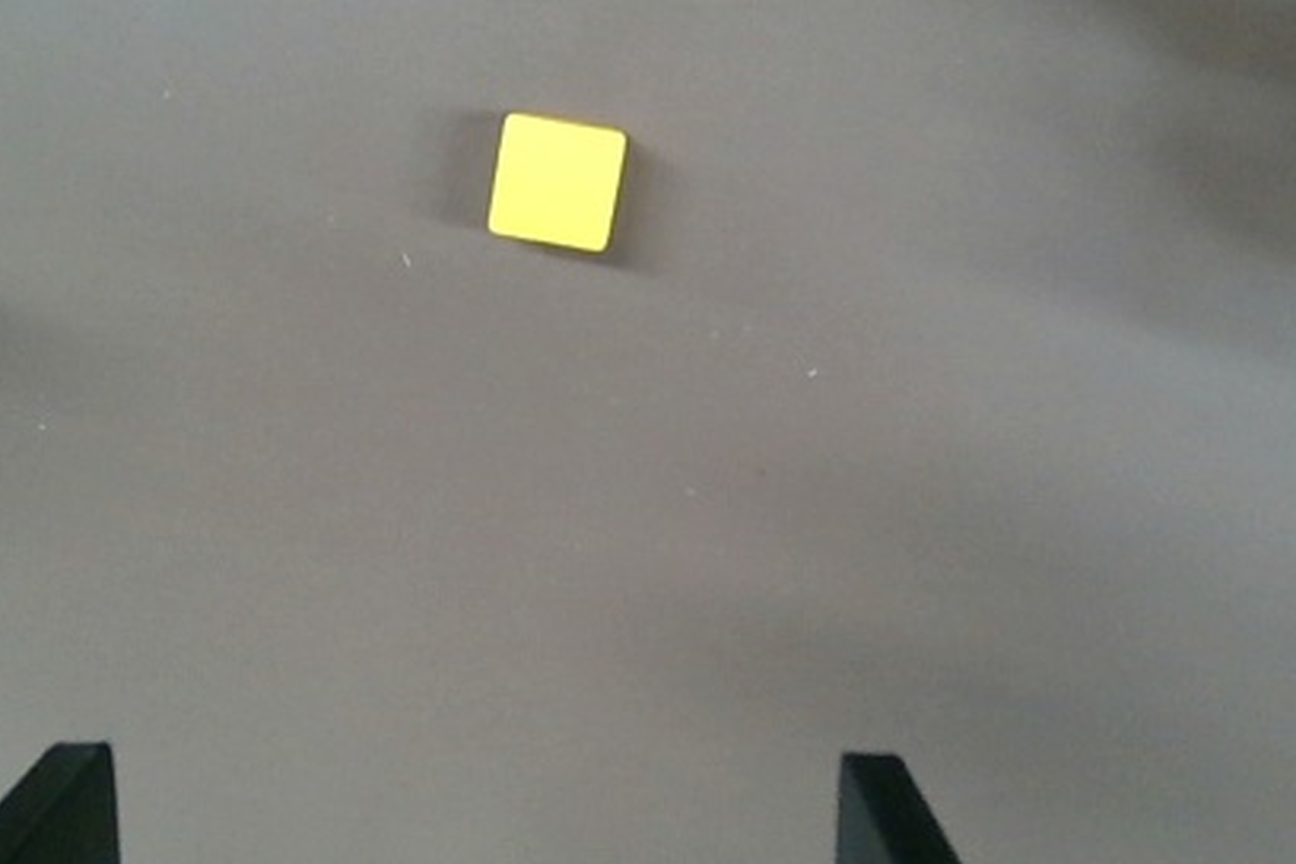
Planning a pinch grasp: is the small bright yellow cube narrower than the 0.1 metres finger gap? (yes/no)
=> yes
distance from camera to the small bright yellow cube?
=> Around 0.504 metres.
